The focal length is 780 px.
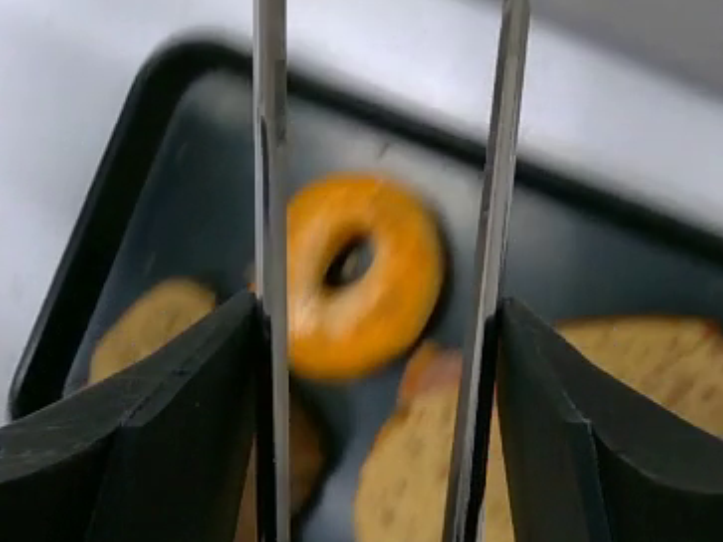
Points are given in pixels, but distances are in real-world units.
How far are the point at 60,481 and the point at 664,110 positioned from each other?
0.338 metres

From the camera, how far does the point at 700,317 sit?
346 mm

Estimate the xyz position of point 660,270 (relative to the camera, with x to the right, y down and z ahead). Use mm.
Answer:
(137, 0, 351)

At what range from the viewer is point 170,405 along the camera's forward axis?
0.097 meters

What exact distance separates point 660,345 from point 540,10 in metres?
0.163

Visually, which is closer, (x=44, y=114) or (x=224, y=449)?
(x=224, y=449)

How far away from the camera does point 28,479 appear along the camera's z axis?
0.221 feet

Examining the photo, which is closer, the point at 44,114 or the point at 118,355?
the point at 118,355

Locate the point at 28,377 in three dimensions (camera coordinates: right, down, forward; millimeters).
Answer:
(-170, 54, 414)

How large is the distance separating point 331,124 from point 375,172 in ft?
0.110

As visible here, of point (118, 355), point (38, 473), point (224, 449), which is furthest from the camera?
point (118, 355)

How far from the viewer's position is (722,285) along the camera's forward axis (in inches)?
13.52

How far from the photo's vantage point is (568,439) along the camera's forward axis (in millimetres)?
82

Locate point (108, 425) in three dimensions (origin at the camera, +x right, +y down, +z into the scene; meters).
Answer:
(-0.028, 0.017, 0.089)

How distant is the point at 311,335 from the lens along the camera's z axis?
14.06 inches

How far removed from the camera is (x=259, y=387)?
146 mm

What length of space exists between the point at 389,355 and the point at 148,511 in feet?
0.872

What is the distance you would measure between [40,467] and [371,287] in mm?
281

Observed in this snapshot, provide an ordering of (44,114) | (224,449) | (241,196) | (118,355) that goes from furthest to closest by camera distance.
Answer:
(44,114) > (241,196) > (118,355) > (224,449)

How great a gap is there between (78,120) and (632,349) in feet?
1.017

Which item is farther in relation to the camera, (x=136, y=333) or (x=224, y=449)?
(x=136, y=333)

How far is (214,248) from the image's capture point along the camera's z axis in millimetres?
408

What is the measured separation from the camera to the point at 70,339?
0.424 m
